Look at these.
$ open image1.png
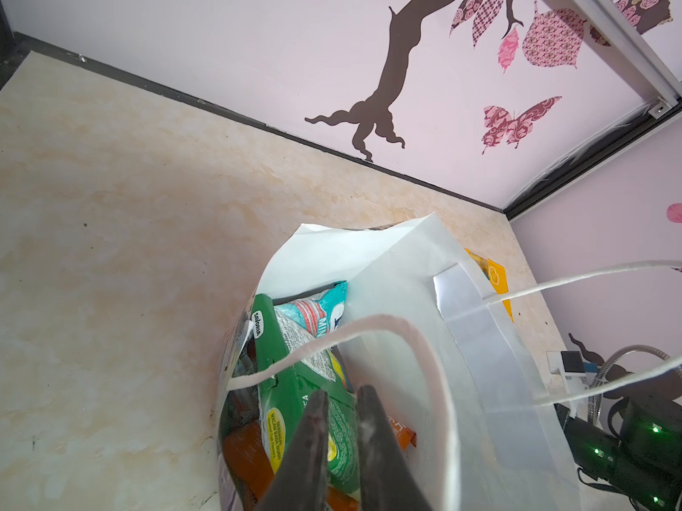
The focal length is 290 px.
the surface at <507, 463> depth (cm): 20.1
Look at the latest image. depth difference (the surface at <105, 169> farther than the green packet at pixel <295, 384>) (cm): 17.9
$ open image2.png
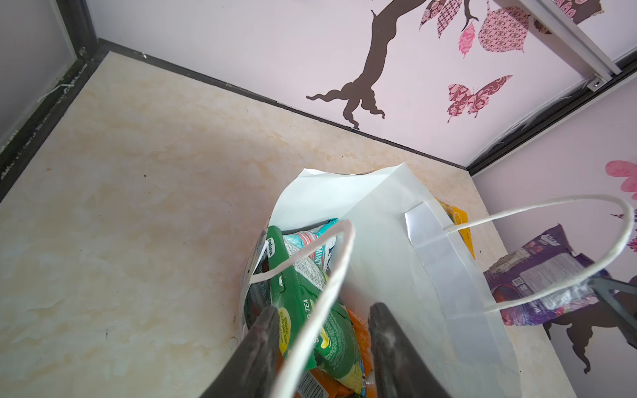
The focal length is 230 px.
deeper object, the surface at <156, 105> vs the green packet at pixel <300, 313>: surface at <156, 105>
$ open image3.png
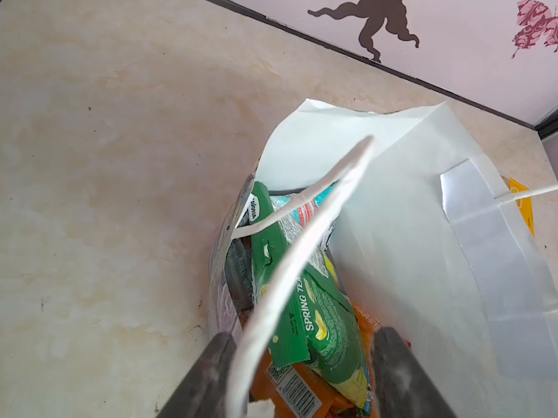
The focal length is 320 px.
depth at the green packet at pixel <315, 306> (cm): 22.6
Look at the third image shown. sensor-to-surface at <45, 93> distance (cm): 38.4
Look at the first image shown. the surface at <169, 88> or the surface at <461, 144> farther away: surface at <461, 144>
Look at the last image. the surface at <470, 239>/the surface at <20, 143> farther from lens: surface at <20, 143>
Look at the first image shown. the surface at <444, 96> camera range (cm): 59.7
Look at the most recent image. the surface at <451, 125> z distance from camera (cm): 21.0
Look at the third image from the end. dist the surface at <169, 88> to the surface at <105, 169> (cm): 20.6
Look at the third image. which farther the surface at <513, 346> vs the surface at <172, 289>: surface at <172, 289>
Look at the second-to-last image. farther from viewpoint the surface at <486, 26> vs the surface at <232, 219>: surface at <486, 26>
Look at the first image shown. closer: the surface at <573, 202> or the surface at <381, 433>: surface at <381, 433>
